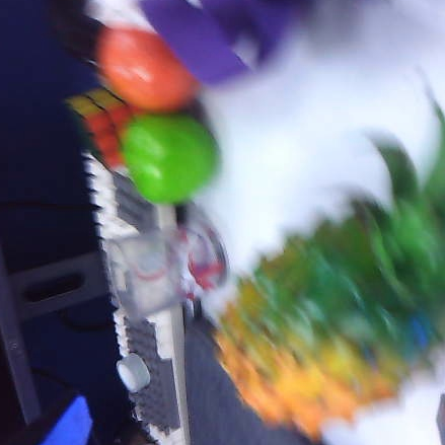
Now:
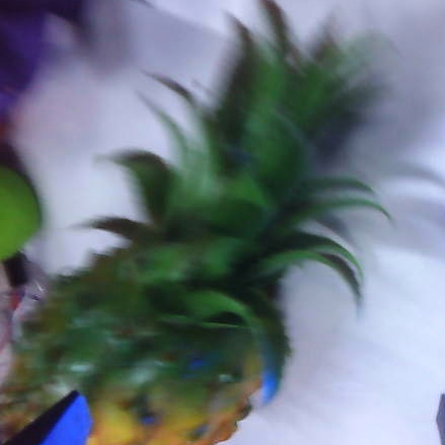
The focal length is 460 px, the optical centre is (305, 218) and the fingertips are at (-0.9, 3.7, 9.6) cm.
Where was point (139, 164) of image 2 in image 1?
[387, 151]
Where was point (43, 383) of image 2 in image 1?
[281, 312]
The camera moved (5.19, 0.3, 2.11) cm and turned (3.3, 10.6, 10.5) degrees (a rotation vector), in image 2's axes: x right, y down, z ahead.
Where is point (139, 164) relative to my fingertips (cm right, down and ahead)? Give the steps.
Same point in image 1: (387, 151)
Lens distortion: small
Without the rotation = (387, 151) rotated by (-3.3, -10.6, -10.5) degrees = (290, 173)
Disparity in x = 290 - 139 = 151 px
Pixels from centre = 290 - 305 = -15 px
Depth = (focal length × move right - pixels from centre × move ahead) / disparity = (460 × 5.19 - (-15) × 2.11) / 151 = (2387.4 - (-31.65)) / 151 = 2419.05 / 151 = 16.0 cm
Right of the camera = (x - centre x) × depth / focal length = (139 - 305) × 16.0 / 460 = -5.8 cm
Down from the camera = (y - centre y) × depth / focal length = (164 - 218) × 16.0 / 460 = -1.9 cm
Offset = (right, down, depth) - fingertips = (-5.8, -1.9, 16.0) - (-0.9, 3.7, 9.6) = (-4.9, -5.6, 6.4) cm
Is that point where the fingertips would close? no
